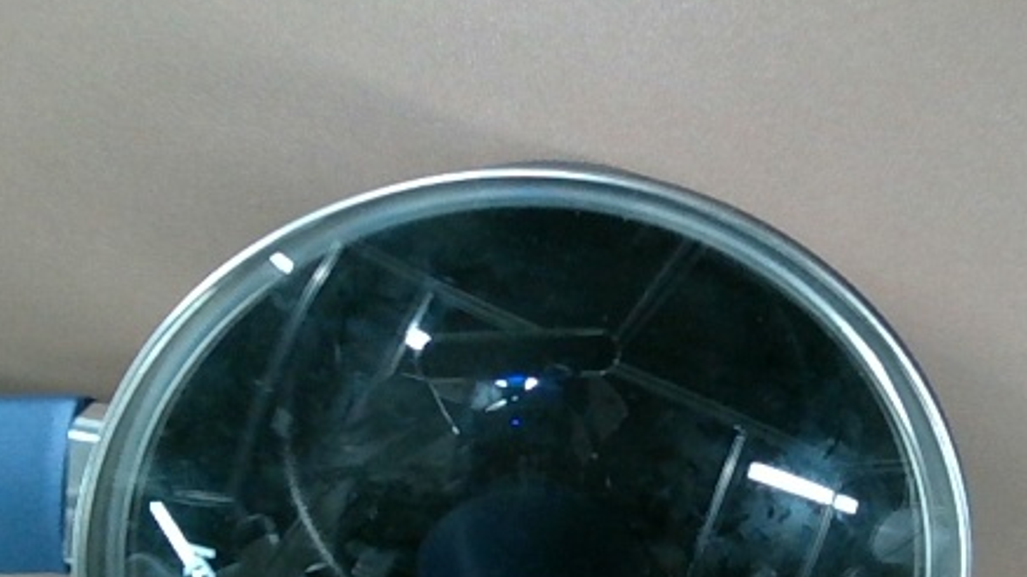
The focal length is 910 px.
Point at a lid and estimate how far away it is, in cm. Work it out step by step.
Location: (554, 385)
Opposite edges: (88, 482), (962, 488)
Apparent size = sqrt((962 - 88)^2 + (488 - 482)^2) = 874 px
True size ≈ 16.0 cm
Depth = focal length * true size / apparent size = 910 * 16.0 / 874 = 16.7 cm
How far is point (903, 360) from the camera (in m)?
0.16
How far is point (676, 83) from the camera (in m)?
0.23
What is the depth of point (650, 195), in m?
0.16
